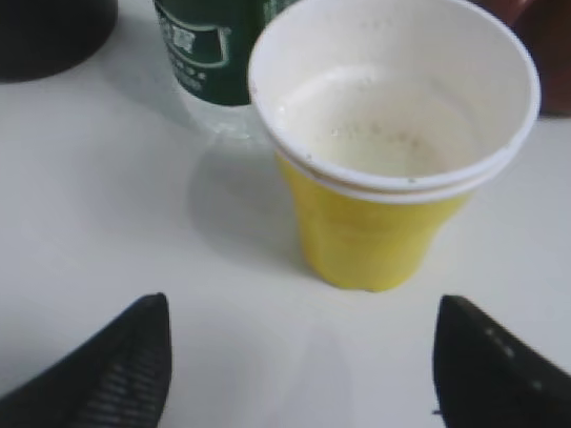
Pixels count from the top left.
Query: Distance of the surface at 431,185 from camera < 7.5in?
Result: Yes
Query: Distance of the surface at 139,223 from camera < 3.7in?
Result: No
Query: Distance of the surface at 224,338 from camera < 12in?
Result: Yes
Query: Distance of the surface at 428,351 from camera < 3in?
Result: No
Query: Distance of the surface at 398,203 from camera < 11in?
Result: Yes
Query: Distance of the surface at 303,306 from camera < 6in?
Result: No
